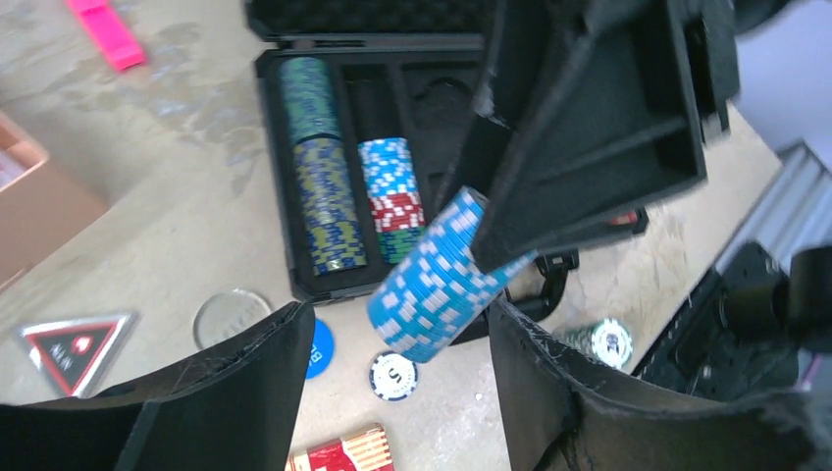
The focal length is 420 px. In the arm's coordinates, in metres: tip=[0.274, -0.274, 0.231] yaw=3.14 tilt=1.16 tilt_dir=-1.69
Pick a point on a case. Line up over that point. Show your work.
Case: at (393, 44)
Where the gripper would land: (386, 320)
Error right in the image ≈ 0.024 m
Error up in the image ≈ 0.260 m
Image right, in the arm's axes = (cos(yaw), sin(yaw)) = (cos(3.14), sin(3.14)) = (-1.000, 0.002)
Image up, in the arm's axes = (-sin(yaw), cos(yaw)) = (-0.002, -1.000)
Move = error right × image right + error up × image up = 0.024 × (-1.000, 0.002) + 0.260 × (-0.002, -1.000) = (-0.025, -0.260) m
Goal = tip + move = (0.274, -0.274) + (-0.025, -0.260) = (0.249, -0.534) m
Distance to move = √((-0.025)² + (-0.260)²) = 0.261 m
Lined up before the move (within 0.02 m)? 0.261 ≥ 0.02, so no
